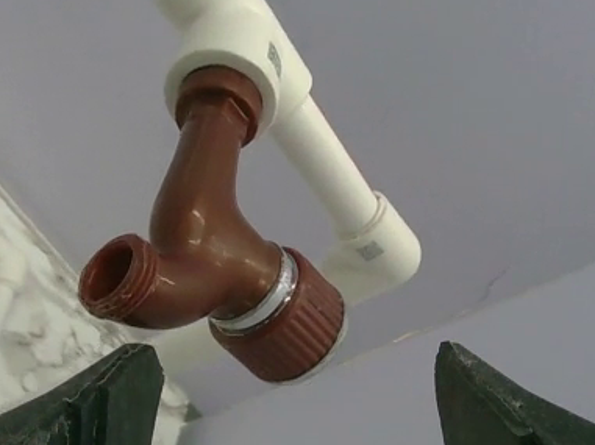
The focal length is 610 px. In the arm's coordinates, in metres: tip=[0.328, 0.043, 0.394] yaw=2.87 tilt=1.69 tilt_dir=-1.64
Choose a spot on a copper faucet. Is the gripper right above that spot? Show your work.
Copper faucet: at (272, 311)
Where the gripper would land: left of the image
Error right in the image ≈ 0.003 m
Error up in the image ≈ 0.026 m
Image right, in the arm's axes = (cos(yaw), sin(yaw)) = (cos(2.87), sin(2.87)) = (-0.963, 0.268)
Image up, in the arm's axes = (-sin(yaw), cos(yaw)) = (-0.268, -0.963)
Move = error right · image right + error up · image up = 0.003 · (-0.963, 0.268) + 0.026 · (-0.268, -0.963) = (-0.010, -0.024) m
New position = tip + move = (0.328, 0.043) + (-0.010, -0.024) = (0.318, 0.019) m
Distance to move = √((-0.010)² + (-0.024)²) = 0.026 m
Lined up (within 0.02 m)? 0.026 ≥ 0.02, so no
